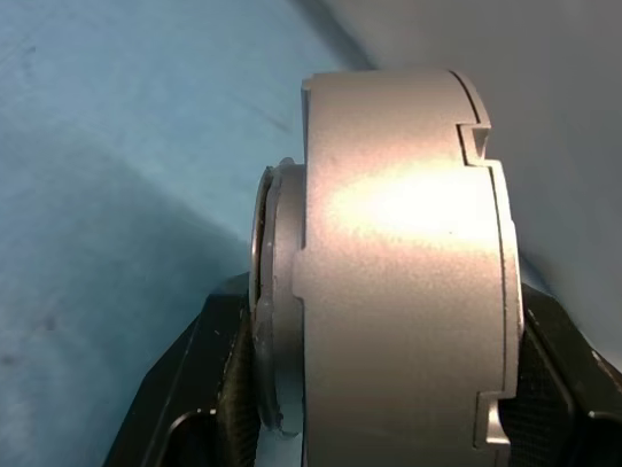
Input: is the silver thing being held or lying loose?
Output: It is being held.
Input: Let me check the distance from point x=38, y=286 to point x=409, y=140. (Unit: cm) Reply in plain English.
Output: About 9.0 centimeters apart.
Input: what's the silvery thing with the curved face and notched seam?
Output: a rounded metal part
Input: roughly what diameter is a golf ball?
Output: about 43 mm
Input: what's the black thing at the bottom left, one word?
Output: Gripper
